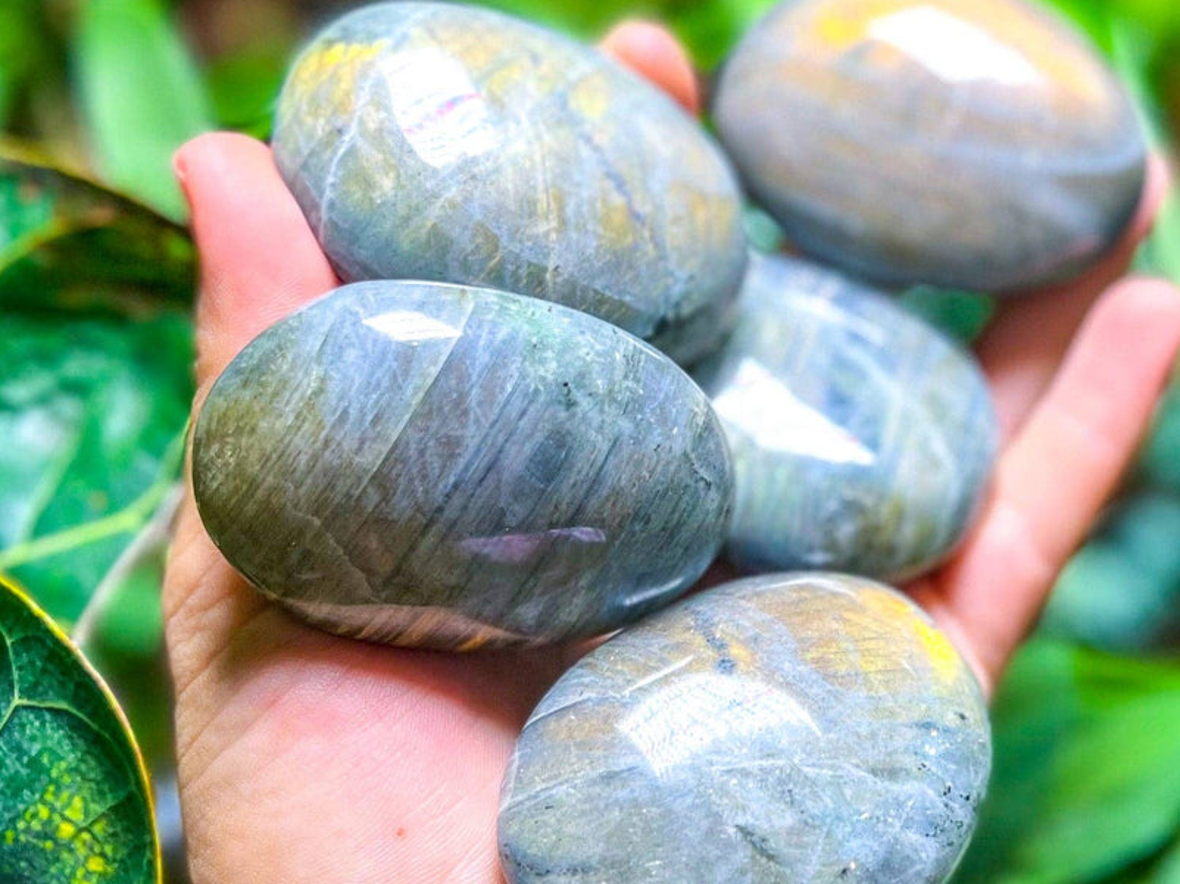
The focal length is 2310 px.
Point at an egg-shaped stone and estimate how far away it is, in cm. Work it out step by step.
Position in the image: (461, 467)
Edge pixels: (197, 444), (729, 492)
Apparent size = sqrt((729 - 197)^2 + (492 - 444)^2) = 534 px
True size ≈ 6.6 cm
Depth = focal length * true size / apparent size = 2310 * 6.6 / 534 = 28.6 cm
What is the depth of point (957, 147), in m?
0.339
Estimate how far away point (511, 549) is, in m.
0.288
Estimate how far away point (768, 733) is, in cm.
28.9
